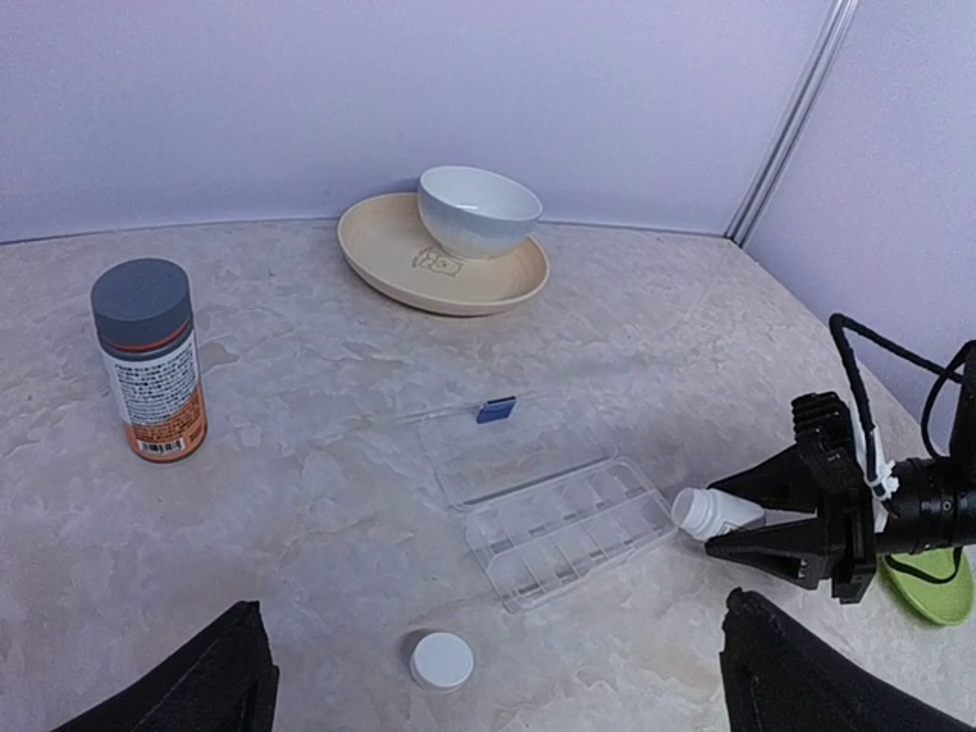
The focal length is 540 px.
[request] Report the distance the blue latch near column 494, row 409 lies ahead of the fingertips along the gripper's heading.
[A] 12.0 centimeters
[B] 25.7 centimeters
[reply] B
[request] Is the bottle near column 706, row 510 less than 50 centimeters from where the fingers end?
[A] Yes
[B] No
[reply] A
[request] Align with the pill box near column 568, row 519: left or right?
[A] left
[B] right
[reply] B
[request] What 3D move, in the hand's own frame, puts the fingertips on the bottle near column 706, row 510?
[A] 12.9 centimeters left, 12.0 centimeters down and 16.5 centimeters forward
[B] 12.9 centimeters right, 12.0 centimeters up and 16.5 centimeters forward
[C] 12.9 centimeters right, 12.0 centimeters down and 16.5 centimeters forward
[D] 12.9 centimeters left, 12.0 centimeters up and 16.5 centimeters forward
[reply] C
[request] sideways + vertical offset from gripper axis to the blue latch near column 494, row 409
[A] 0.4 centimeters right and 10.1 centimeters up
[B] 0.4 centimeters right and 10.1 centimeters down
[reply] B
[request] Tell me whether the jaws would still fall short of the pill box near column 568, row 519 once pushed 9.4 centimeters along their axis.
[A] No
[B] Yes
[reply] B
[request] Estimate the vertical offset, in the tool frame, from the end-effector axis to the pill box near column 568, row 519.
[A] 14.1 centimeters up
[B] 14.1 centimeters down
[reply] B
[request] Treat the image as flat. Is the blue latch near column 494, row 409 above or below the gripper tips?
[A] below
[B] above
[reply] B
